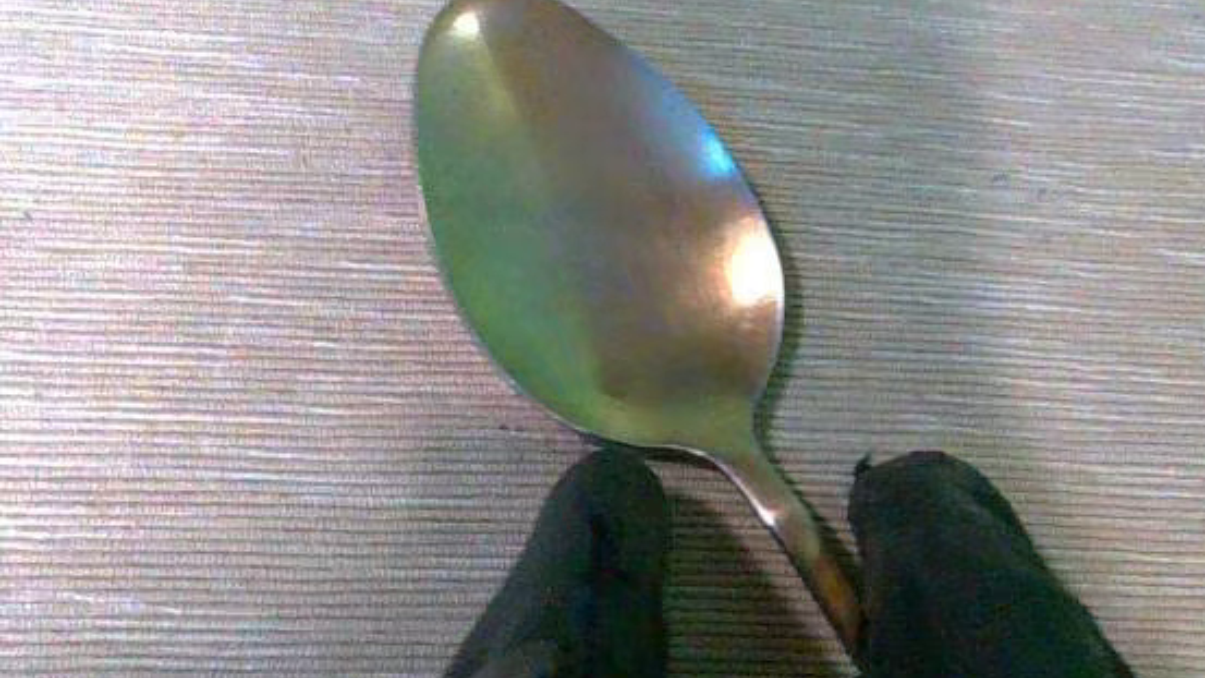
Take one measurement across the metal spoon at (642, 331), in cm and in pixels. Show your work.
Physical span ≈ 3.7 cm
Edge pixels: (546, 406), (773, 229)
Span in pixels = √((773 - 546)² + (406 - 229)²) = 288 px
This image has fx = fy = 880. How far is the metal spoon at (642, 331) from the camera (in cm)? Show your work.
Depth = focal length · physical span / span in pixels = 880 · 3.7 / 288 = 11.3 cm
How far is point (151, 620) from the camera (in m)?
0.096
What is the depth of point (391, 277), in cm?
11.2
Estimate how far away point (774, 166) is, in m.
0.123
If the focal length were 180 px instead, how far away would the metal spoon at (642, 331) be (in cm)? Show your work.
Depth = focal length · physical span / span in pixels = 180 · 3.7 / 288 = 2.3 cm
